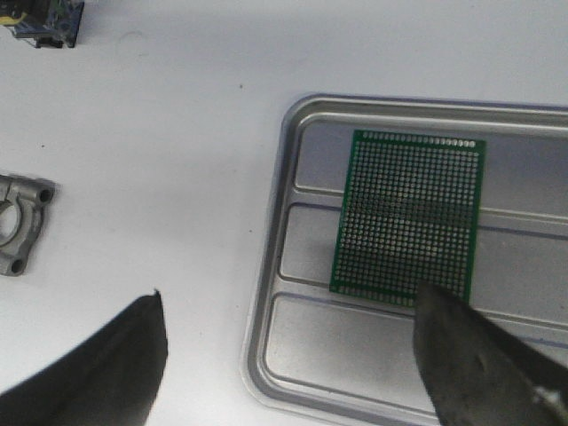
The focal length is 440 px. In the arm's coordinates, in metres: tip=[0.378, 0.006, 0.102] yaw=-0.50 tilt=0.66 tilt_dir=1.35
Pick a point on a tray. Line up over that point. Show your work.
Tray: pixel (328, 355)
Going straight down, the gripper lands at: (333, 322)
Offset right in the picture ≈ -0.002 m
Offset up in the picture ≈ -0.015 m
Picture right, in the arm's axes = (cos(yaw), sin(yaw)) = (cos(-0.50), sin(-0.50)) = (0.878, -0.479)
Picture up, in the arm's axes = (-sin(yaw), cos(yaw)) = (0.479, 0.878)
Move = offset right · picture right + offset up · picture up = -0.002 · (0.878, -0.479) + (-0.015) · (0.479, 0.878) = (-0.009, -0.012) m
Target = tip + move = (0.378, 0.006) + (-0.009, -0.012) = (0.369, -0.006) m
Length of the move = √((-0.009)² + (-0.012)²) = 0.015 m
Lined up already (within 0.02 m)? 0.015 < 0.02, so yes
